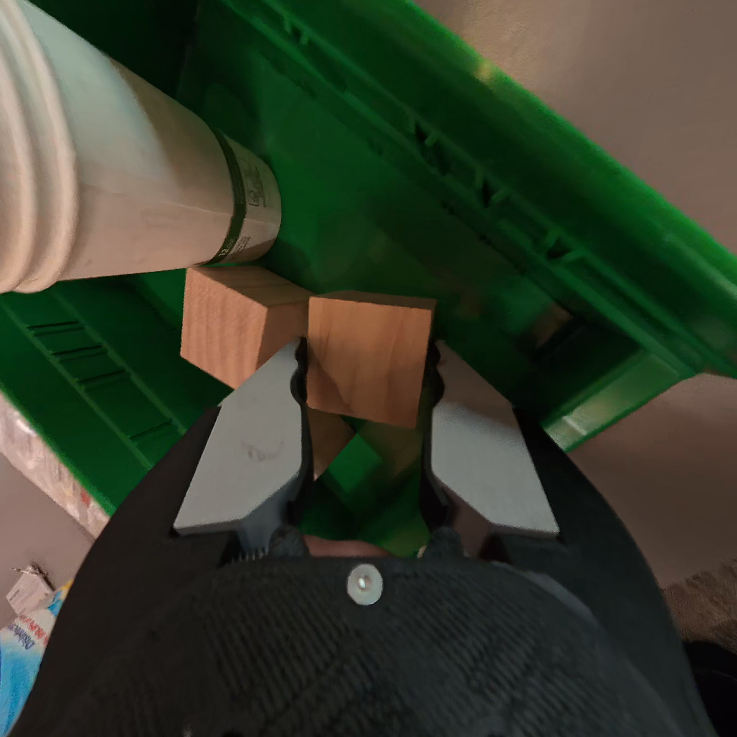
* **the spot at pixel (477, 446) observed depth (mm):** 79
* **measured distance the spot at pixel (477, 446) to the spot at pixel (288, 96) (mm):** 196
* **the spot at pixel (288, 96) depth estimate (mm):** 163
* **the spot at pixel (339, 633) distance from the spot at pixel (152, 51) (mm):** 269
* **the spot at pixel (527, 400) distance from lens (mm):** 137
* **d(the spot at pixel (527, 400), the spot at pixel (316, 285)) (mm):** 130
